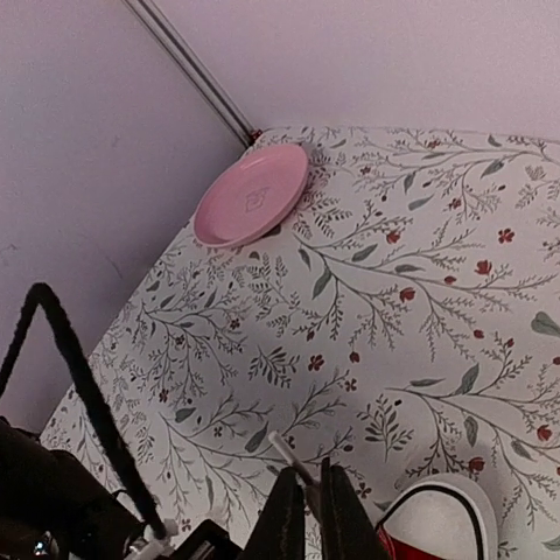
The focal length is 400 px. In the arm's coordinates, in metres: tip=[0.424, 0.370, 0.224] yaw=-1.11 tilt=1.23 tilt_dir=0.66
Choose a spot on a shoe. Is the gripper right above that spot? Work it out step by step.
Shoe: pixel (442, 516)
Where the gripper would land: (444, 519)
Offset right in the image ≈ -0.001 m
Offset up in the image ≈ 0.003 m
Image right, in the arm's axes = (cos(yaw), sin(yaw)) = (cos(-1.11), sin(-1.11)) = (0.445, -0.896)
Image up, in the arm's axes = (-sin(yaw), cos(yaw)) = (0.896, 0.445)
Move = offset right × image right + offset up × image up = -0.001 × (0.445, -0.896) + 0.003 × (0.896, 0.445) = (0.002, 0.002) m
Target = tip + move = (0.424, 0.370) + (0.002, 0.002) = (0.426, 0.372) m
Length of the move = √(0.002² + 0.002²) = 0.003 m
Lined up (within 0.02 m)? 0.003 < 0.02, so yes
